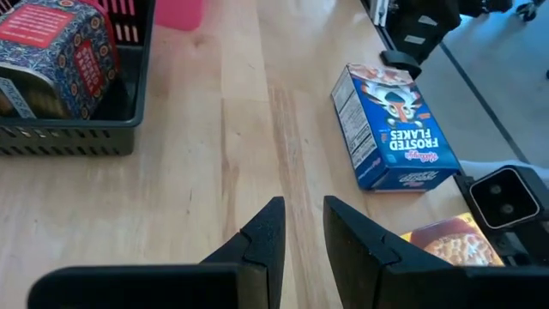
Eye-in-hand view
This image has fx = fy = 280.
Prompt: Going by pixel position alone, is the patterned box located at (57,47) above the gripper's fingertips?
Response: Yes.

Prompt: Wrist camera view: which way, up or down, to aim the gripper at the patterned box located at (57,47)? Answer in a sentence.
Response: It has to go up to point at the patterned box located at (57,47).

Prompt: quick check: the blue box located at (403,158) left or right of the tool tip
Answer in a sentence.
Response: I'm going with right.

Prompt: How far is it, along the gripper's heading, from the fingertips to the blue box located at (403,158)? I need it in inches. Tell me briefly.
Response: Estimated 4.2 in.

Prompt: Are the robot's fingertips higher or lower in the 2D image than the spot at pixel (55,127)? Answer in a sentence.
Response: The robot's fingertips are lower in the 2D image.

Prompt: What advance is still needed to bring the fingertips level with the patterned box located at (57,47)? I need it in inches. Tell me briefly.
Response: Approx. 2.9 in.

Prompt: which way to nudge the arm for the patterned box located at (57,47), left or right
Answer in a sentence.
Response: The answer is left.

